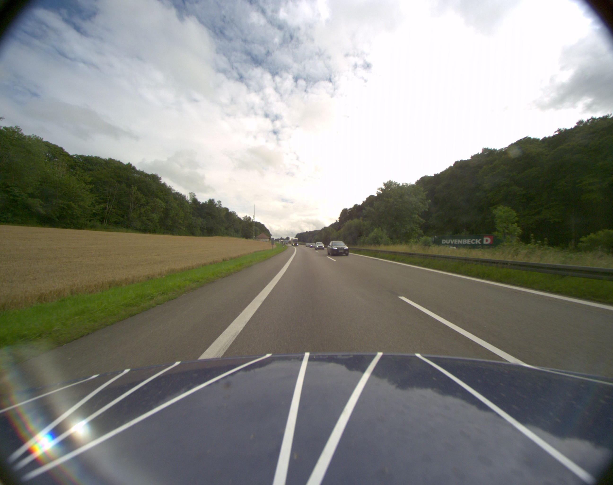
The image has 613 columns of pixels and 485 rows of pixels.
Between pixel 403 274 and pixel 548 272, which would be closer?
pixel 548 272

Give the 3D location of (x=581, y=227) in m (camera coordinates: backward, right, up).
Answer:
(-68.01, 86.41, 5.36)

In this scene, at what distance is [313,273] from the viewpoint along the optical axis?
11867mm

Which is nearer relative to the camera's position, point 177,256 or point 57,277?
point 57,277

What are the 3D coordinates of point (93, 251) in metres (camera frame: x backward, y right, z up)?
(-21.35, -21.29, -0.69)

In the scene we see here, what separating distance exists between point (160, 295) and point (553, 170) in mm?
79027

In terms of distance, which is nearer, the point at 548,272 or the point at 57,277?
the point at 548,272

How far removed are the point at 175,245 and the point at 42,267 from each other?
27.6 meters

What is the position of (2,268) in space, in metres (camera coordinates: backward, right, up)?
(-11.81, -16.77, -1.30)

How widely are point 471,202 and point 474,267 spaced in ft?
272

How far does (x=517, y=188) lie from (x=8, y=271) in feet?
271

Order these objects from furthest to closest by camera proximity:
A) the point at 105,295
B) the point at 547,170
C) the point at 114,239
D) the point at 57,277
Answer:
the point at 547,170
the point at 114,239
the point at 57,277
the point at 105,295

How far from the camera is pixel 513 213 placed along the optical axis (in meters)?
26.9

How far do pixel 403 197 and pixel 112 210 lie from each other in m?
89.7

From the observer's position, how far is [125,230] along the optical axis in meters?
72.2

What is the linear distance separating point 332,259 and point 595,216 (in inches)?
3576

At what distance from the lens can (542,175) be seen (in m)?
57.5

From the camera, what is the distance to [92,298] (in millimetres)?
9414

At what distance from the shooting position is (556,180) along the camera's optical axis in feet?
164

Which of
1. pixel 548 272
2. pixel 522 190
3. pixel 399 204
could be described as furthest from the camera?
pixel 522 190

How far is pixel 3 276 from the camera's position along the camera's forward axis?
10.4 metres

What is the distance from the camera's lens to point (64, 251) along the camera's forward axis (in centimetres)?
1952

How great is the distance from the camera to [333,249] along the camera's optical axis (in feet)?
87.2
